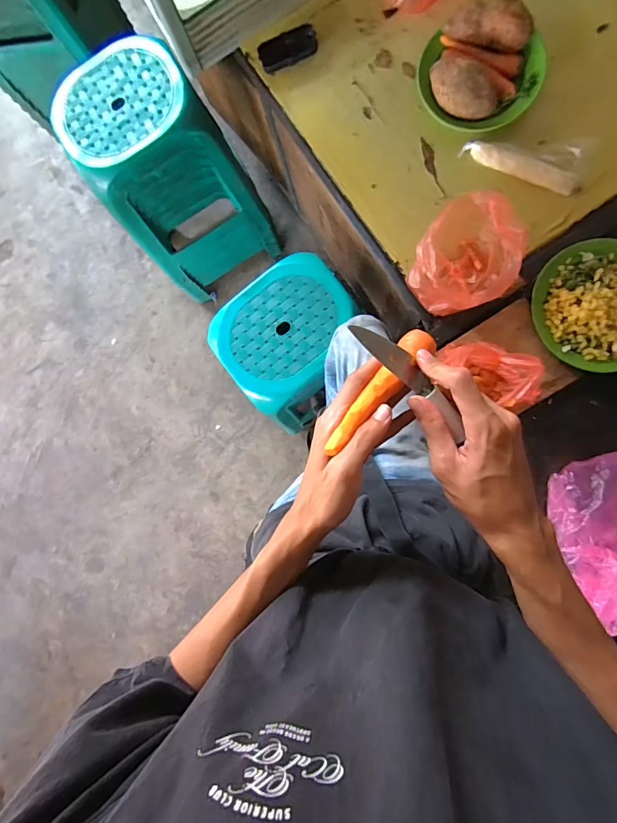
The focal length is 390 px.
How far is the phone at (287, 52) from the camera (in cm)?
74.4
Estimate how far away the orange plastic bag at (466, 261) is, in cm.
64.3
